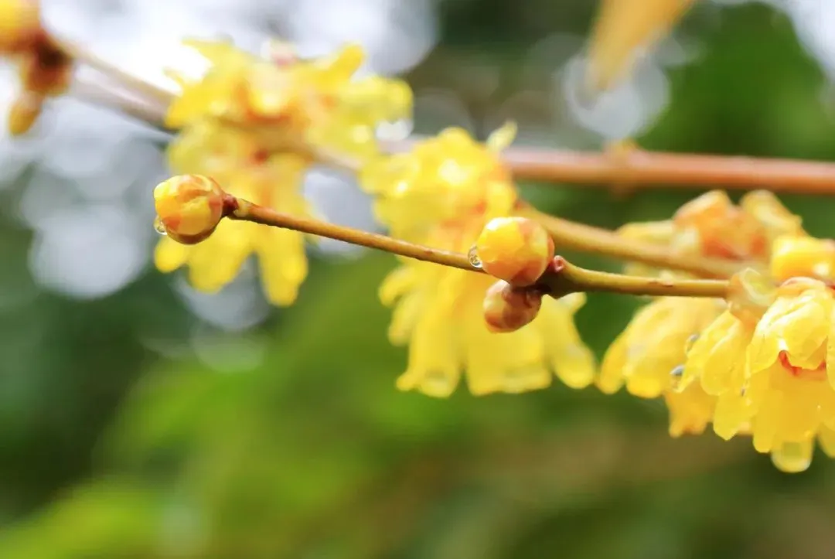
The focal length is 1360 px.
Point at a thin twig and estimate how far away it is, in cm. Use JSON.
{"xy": [550, 281], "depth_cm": 13.4}
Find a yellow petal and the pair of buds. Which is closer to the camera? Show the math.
Yellow petal: pixel (565, 345), depth ≈ 18.1 cm
Pair of buds: pixel (512, 270), depth ≈ 13.3 cm
Depths: 13.3 < 18.1
Closer: pair of buds
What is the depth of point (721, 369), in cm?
14.8
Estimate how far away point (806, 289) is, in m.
0.146
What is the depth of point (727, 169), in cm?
18.7
